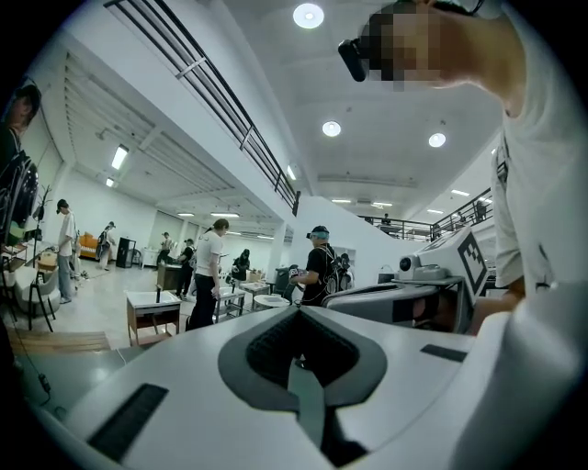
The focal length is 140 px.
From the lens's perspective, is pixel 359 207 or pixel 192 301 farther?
pixel 359 207

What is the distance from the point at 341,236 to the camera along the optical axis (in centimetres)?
418.4

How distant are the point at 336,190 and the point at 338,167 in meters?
1.873

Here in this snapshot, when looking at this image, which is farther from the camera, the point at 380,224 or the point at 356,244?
the point at 380,224

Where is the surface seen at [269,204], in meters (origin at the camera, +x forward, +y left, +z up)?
(3.055, 0.617, 0.784)

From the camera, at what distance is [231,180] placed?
2.104m

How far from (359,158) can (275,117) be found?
366.1 centimetres

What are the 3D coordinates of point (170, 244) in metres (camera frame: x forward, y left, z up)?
(4.515, 5.158, -0.238)

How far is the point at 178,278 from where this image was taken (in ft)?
9.853

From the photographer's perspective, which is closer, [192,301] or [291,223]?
[192,301]

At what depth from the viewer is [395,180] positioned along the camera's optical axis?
5.473 metres

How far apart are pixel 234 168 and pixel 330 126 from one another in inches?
123.62

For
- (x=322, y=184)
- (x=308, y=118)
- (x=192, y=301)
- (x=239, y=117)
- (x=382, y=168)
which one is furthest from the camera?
(x=322, y=184)

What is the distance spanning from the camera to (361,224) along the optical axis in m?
4.172

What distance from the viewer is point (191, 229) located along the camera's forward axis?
209.59 inches

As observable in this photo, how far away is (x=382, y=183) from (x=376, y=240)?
381.1 centimetres

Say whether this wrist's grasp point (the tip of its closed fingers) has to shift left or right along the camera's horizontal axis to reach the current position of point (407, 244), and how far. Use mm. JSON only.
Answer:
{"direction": "right", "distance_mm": 3557}

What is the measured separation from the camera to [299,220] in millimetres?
4684

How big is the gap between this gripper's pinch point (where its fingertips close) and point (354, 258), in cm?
419.8

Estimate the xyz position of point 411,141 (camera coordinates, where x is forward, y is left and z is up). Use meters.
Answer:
(3.401, -3.944, 3.365)

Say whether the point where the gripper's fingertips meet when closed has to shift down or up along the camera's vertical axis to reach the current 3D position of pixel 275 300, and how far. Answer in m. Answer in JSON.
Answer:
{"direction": "down", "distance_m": 0.820}

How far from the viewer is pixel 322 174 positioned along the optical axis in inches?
255.56

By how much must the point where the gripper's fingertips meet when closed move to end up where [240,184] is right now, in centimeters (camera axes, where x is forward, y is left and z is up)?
(210.0, 98.6, 98.5)

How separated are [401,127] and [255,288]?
635.9cm

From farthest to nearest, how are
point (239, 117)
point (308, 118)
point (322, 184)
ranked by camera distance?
1. point (322, 184)
2. point (308, 118)
3. point (239, 117)

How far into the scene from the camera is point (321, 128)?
3903mm

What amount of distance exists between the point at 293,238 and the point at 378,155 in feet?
15.295
